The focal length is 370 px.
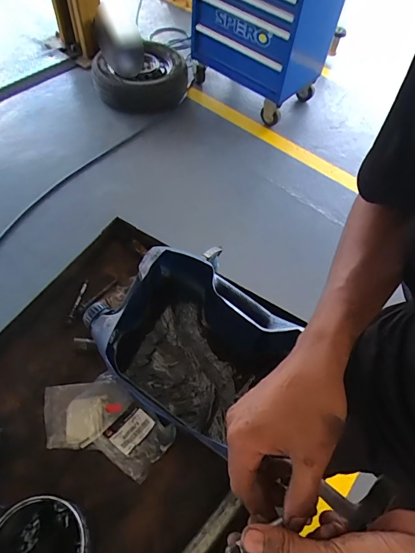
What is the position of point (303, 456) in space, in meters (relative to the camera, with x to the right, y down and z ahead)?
(0.074, 0.139, 0.287)

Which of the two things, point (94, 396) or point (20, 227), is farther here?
point (20, 227)

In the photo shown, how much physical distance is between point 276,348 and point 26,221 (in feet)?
4.964

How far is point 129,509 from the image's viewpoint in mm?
503

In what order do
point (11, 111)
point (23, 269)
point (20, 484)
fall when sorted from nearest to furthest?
point (20, 484) → point (23, 269) → point (11, 111)

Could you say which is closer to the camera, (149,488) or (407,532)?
(407,532)

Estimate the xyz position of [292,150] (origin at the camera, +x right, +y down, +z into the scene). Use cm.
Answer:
(53.1, -78.0, 231.9)

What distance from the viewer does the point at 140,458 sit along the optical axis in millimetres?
501

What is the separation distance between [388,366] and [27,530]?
1.713 feet

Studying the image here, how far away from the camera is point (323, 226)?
2.034 metres

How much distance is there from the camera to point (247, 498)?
1.013 ft

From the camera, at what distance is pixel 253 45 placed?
245.2cm

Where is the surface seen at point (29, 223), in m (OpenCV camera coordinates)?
(-0.819, -0.244, 1.722)

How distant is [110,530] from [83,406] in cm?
16.2

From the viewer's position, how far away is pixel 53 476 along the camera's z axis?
0.515m

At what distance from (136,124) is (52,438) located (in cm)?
217.2

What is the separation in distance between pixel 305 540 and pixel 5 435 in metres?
0.446

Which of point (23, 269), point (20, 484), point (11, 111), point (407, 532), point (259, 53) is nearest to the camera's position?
point (407, 532)

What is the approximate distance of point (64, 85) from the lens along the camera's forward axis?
233.7cm

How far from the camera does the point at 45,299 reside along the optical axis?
62.0 centimetres

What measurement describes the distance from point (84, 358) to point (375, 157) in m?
0.492

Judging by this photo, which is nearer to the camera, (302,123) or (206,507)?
(206,507)

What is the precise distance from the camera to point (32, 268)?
1.720 meters
